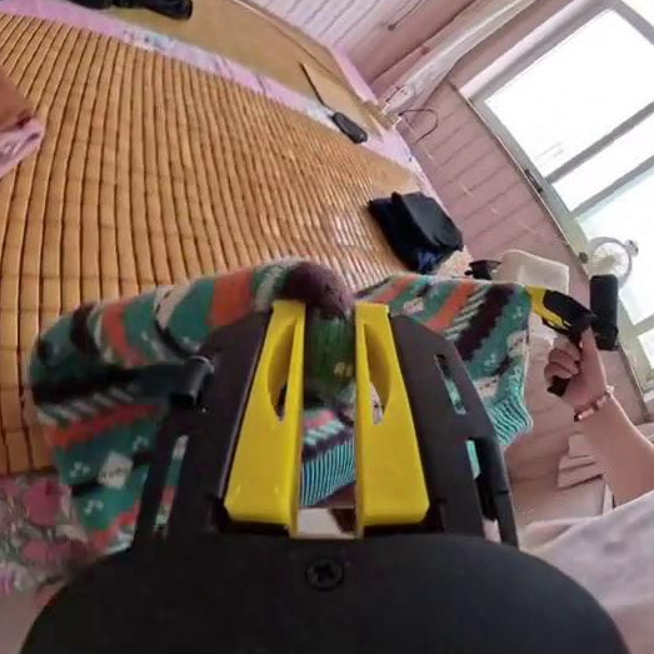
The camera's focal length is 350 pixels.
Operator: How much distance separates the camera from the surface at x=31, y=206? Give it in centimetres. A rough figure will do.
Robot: Somewhere near 30 centimetres.
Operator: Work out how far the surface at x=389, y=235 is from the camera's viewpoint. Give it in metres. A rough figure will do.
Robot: Roughly 0.84 metres from the viewpoint.
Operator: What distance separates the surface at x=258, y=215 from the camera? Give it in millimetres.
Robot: The surface at x=258, y=215 sits about 564 millimetres away.
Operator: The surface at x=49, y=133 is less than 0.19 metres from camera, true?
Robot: no
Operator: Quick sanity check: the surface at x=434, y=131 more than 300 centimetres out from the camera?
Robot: no
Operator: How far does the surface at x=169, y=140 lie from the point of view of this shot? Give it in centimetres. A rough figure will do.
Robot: I'd estimate 49 centimetres.
